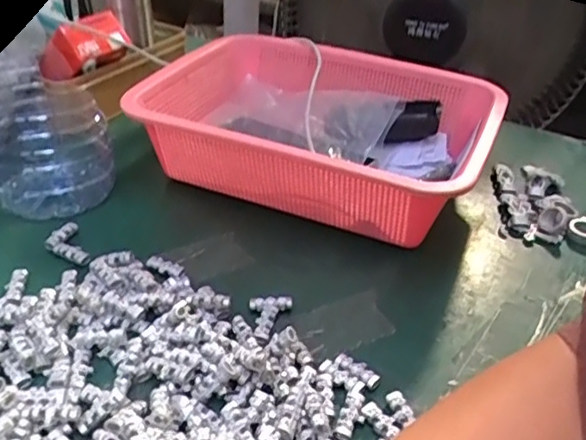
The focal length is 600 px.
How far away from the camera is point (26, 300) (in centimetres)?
40.8

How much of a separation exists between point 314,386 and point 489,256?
0.198 m

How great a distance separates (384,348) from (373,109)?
0.225 meters

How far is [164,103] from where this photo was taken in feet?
1.760

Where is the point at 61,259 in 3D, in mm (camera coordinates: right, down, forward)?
(-173, 29, 448)

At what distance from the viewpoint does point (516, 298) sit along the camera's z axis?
442mm

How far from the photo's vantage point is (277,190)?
49.0 cm

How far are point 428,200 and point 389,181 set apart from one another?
0.099ft

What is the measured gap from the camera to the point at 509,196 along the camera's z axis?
0.534m

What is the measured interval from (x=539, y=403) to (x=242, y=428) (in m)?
0.151

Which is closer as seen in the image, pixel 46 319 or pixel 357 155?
pixel 46 319

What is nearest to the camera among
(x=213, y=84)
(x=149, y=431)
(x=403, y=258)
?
(x=149, y=431)

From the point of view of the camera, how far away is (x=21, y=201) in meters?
0.486

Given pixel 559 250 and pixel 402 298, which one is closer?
pixel 402 298

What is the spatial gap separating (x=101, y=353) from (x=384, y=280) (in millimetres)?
207

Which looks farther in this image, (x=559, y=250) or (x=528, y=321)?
(x=559, y=250)

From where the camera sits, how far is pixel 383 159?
541 mm

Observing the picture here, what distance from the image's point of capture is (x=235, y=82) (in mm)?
624

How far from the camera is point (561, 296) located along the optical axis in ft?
1.476

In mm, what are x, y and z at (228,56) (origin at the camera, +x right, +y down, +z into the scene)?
(-65, -166, 611)

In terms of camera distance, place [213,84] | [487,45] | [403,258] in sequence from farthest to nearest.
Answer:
[487,45], [213,84], [403,258]

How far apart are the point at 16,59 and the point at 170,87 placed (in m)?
0.153

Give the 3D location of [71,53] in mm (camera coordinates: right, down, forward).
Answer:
(-209, -156, 566)
